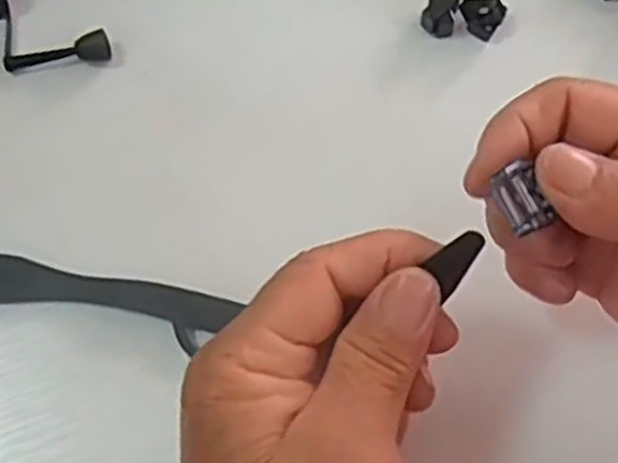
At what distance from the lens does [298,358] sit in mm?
210

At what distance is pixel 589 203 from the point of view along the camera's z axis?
198 mm

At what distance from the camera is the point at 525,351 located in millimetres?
278

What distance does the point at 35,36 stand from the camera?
12.85 inches

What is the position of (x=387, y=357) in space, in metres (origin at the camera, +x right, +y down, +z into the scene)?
(0.020, 0.031, 0.209)

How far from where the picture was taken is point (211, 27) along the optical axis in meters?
0.329

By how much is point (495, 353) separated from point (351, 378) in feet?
0.304

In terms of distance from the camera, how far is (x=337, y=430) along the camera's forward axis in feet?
0.641

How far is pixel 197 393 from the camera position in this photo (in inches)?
8.14

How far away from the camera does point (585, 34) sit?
1.054ft

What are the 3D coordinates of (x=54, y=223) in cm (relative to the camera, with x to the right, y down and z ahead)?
(-8.5, -0.4, 29.7)

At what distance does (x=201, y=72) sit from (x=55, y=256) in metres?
0.085

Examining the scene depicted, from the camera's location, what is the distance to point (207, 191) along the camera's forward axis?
0.296m

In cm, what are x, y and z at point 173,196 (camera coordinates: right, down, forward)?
(-4.6, -1.3, 29.6)

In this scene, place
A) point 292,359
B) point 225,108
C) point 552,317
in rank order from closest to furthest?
point 292,359 → point 552,317 → point 225,108

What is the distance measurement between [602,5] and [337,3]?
0.363 feet

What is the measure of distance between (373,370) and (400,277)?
0.024m

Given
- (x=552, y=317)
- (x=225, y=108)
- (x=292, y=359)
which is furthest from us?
(x=225, y=108)

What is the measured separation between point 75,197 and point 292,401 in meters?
0.132

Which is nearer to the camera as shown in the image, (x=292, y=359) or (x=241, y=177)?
(x=292, y=359)

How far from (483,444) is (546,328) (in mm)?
44

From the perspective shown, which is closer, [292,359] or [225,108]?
[292,359]
